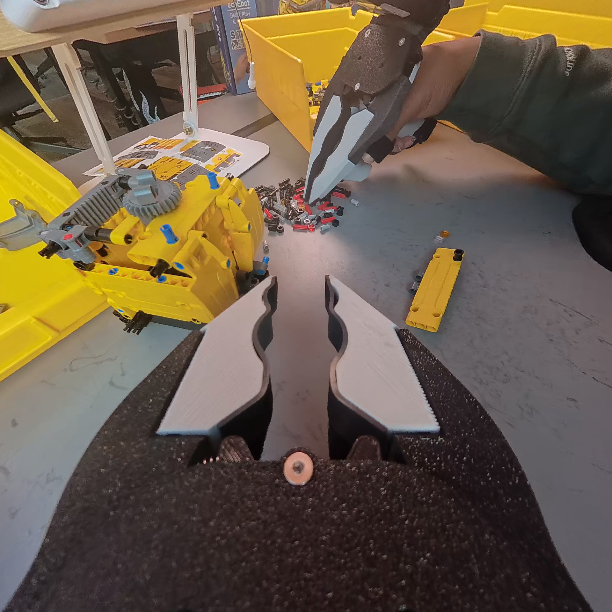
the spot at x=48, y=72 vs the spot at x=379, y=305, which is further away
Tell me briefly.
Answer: The more distant is the spot at x=48, y=72.
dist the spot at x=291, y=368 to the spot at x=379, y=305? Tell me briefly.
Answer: My estimate is 9.2 cm.
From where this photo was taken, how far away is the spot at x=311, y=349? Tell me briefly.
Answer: Close to 19.8 cm.
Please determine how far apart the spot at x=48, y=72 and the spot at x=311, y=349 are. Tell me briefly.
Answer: Roughly 443.1 cm in a straight line.
